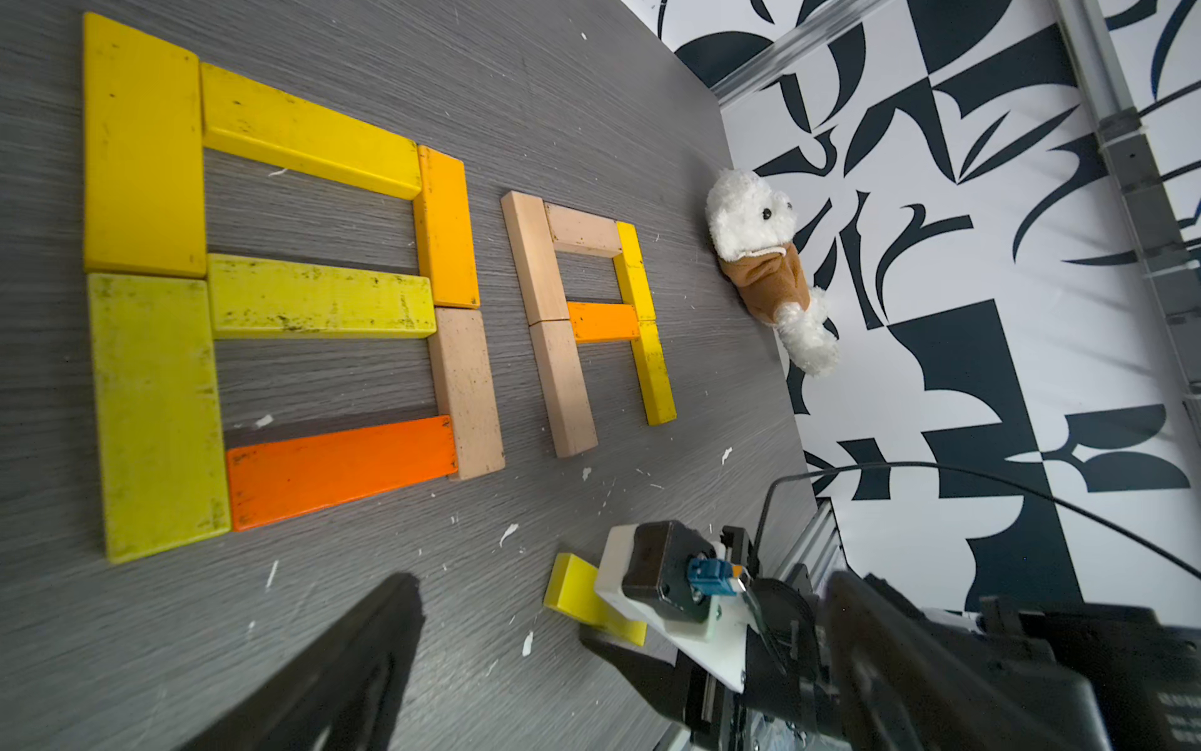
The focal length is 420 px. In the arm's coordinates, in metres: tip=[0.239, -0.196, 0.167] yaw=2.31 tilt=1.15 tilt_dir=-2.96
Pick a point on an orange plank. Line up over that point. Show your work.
Orange plank: at (289, 478)
Where the gripper would land: (350, 581)
Error right in the picture ≈ -0.036 m
Error up in the picture ≈ 0.037 m
Picture right, in the arm's axes = (cos(yaw), sin(yaw)) = (cos(2.31), sin(2.31)) = (-0.674, 0.739)
Picture up, in the arm's axes = (-sin(yaw), cos(yaw)) = (-0.739, -0.674)
Move = error right × picture right + error up × picture up = -0.036 × (-0.674, 0.739) + 0.037 × (-0.739, -0.674) = (-0.003, -0.052) m
Goal = tip + move = (0.239, -0.196) + (-0.003, -0.052) = (0.236, -0.248) m
Distance to move = √((-0.003)² + (-0.052)²) = 0.052 m
Lined up before the move (within 0.02 m)? 0.052 ≥ 0.02, so no
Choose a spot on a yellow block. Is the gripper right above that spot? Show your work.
Yellow block: at (144, 154)
Where the gripper would land: (350, 581)
Error right in the picture ≈ -0.108 m
Error up in the picture ≈ 0.137 m
Picture right, in the arm's axes = (cos(yaw), sin(yaw)) = (cos(2.31), sin(2.31)) = (-0.674, 0.739)
Picture up, in the arm's axes = (-sin(yaw), cos(yaw)) = (-0.739, -0.674)
Move = error right × picture right + error up × picture up = -0.108 × (-0.674, 0.739) + 0.137 × (-0.739, -0.674) = (-0.028, -0.172) m
Goal = tip + move = (0.239, -0.196) + (-0.028, -0.172) = (0.211, -0.368) m
Distance to move = √((-0.028)² + (-0.172)²) = 0.174 m
Lined up (within 0.02 m)? 0.174 ≥ 0.02, so no
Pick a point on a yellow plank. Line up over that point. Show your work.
Yellow plank: at (260, 123)
Where the gripper would land: (350, 581)
Error right in the picture ≈ -0.084 m
Error up in the picture ≈ 0.174 m
Picture right, in the arm's axes = (cos(yaw), sin(yaw)) = (cos(2.31), sin(2.31)) = (-0.674, 0.739)
Picture up, in the arm's axes = (-sin(yaw), cos(yaw)) = (-0.739, -0.674)
Move = error right × picture right + error up × picture up = -0.084 × (-0.674, 0.739) + 0.174 × (-0.739, -0.674) = (-0.072, -0.179) m
Goal = tip + move = (0.239, -0.196) + (-0.072, -0.179) = (0.167, -0.375) m
Distance to move = √((-0.072)² + (-0.179)²) = 0.193 m
Lined up before the move (within 0.02 m)? 0.193 ≥ 0.02, so no
